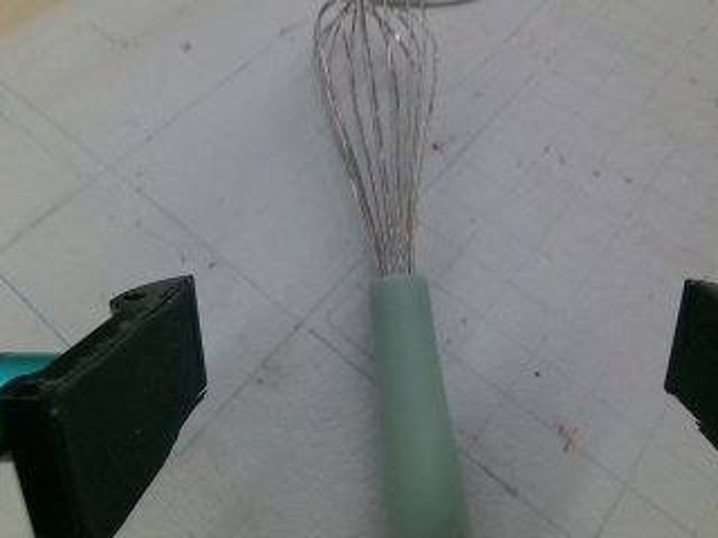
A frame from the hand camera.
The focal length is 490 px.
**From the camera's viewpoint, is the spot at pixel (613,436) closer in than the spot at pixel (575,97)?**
Yep.

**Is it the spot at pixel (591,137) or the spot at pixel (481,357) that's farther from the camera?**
It would be the spot at pixel (591,137).

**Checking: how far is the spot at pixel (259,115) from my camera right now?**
I'd estimate 9.9 inches.

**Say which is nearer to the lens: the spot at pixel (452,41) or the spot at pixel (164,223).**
The spot at pixel (164,223), by the look of it.

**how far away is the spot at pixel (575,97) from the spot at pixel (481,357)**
Best guess: 5.9 inches.

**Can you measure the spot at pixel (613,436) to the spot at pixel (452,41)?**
About 8.4 inches.

